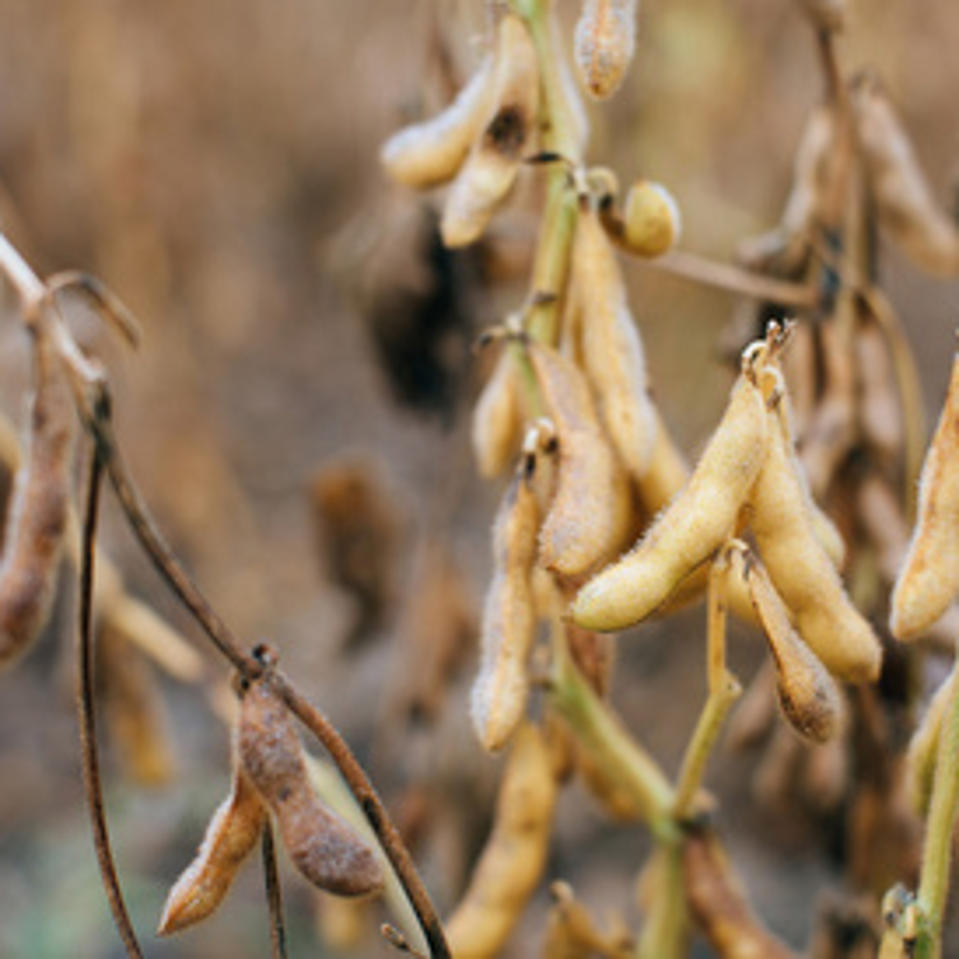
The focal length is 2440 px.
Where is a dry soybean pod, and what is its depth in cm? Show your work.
Location: (29, 523)
Endpoints: (1, 666), (50, 337)
Size in pixels = sqrt((50 - 1)^2 + (666 - 337)^2) = 333 px
Physical size: about 4.8 cm
Distance from the camera = focal length * physical size / size in pixels = 2440 * 4.8 / 333 = 35.2 cm
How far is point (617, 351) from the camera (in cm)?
36.6
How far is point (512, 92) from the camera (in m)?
0.368
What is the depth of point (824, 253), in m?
0.441
